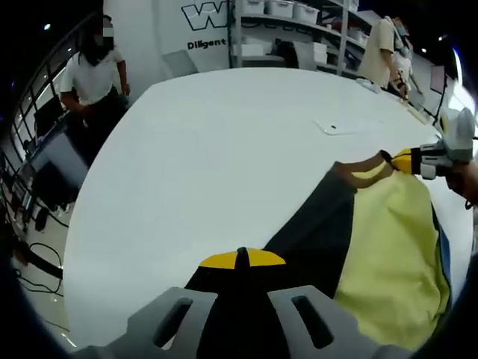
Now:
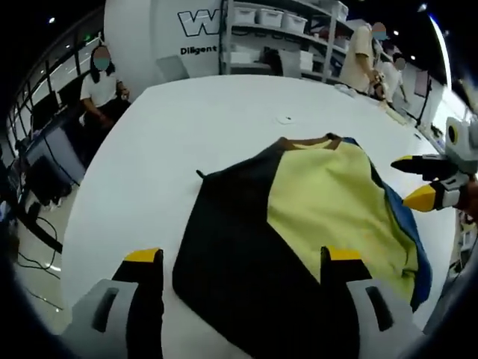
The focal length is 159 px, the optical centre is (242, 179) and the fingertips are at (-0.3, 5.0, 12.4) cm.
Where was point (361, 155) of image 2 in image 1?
[425, 190]
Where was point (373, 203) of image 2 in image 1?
[427, 247]
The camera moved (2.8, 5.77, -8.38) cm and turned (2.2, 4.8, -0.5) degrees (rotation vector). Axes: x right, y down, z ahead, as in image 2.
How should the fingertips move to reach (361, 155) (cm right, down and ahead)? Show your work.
Same point in image 1: (425, 190)
Lens distortion: too large to triangulate
Depth by eye ≈ 21.4 cm
Right of the camera ≈ 20.3 cm
Down from the camera ≈ -4.2 cm
Offset = (right, down, depth) − fingertips = (20.3, -4.2, 21.4) − (-0.3, 5.0, 12.4) = (20.6, -9.2, 9.0) cm
Between the fingers? no
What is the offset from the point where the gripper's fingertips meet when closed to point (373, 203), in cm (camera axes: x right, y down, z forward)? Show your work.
Same point in image 1: (427, 247)
Lens distortion: too large to triangulate
Depth by eye ≈ 17.2 cm
Right of the camera ≈ 19.3 cm
Down from the camera ≈ 3.4 cm
Offset = (right, down, depth) − fingertips = (19.3, 3.4, 17.2) − (-0.3, 5.0, 12.4) = (19.6, -1.6, 4.8) cm
Between the fingers? no
